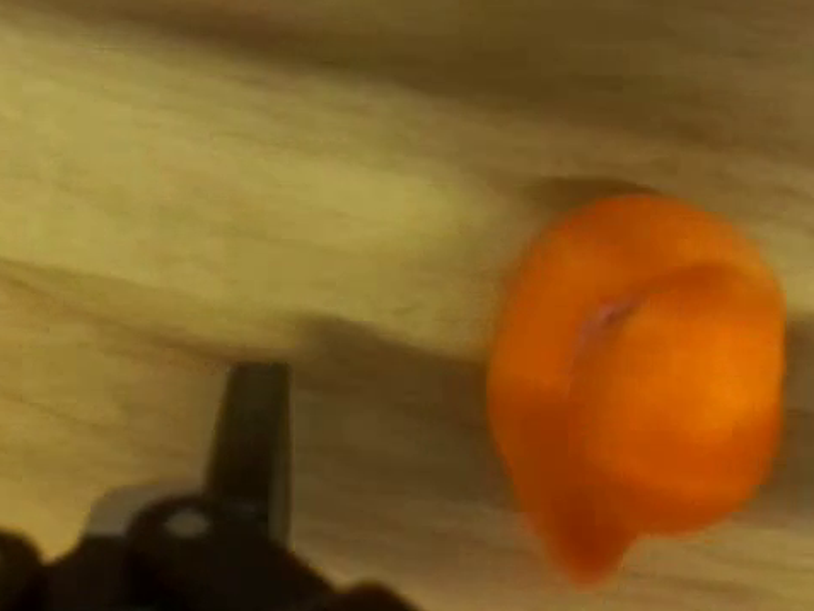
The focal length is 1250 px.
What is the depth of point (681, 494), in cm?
15.2
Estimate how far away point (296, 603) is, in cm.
10.1
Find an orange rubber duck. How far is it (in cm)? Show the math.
Position in the image: (633, 367)
Opposite edges: (559, 222), (715, 521)
Apparent size = sqrt((715 - 559)^2 + (521 - 222)^2) = 337 px
Real size ≈ 4.3 cm
Distance from the camera = focal length * real size / apparent size = 1250 * 4.3 / 337 = 15.9 cm
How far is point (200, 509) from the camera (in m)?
0.118
